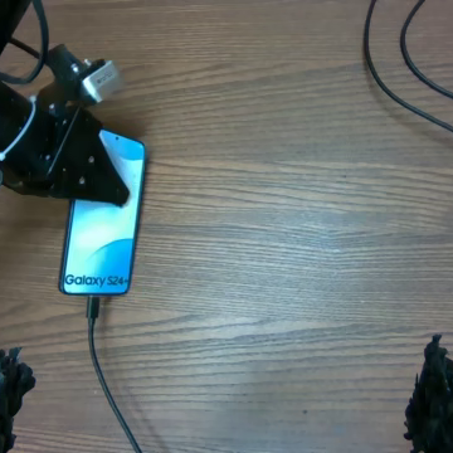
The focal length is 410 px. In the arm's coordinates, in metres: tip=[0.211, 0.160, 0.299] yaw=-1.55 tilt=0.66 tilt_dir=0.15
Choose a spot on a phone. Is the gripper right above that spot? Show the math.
Phone: at (103, 222)
Going straight down, the gripper lands at: (254, 332)
Offset right in the picture ~ -0.145 m
Offset up in the picture ~ 0.104 m
Picture right, in the arm's axes = (cos(yaw), sin(yaw)) = (cos(-1.55), sin(-1.55)) = (0.021, -1.000)
Picture up, in the arm's axes = (-sin(yaw), cos(yaw)) = (1.000, 0.021)
Move = offset right * picture right + offset up * picture up = -0.145 * (0.021, -1.000) + 0.104 * (1.000, 0.021) = (0.101, 0.147) m
New position = tip + move = (0.211, 0.160) + (0.101, 0.147) = (0.312, 0.307) m
Distance to move = sqrt(0.101**2 + 0.147**2) = 0.178 m
Lined up (within 0.02 m)? 0.178 >= 0.02, so no
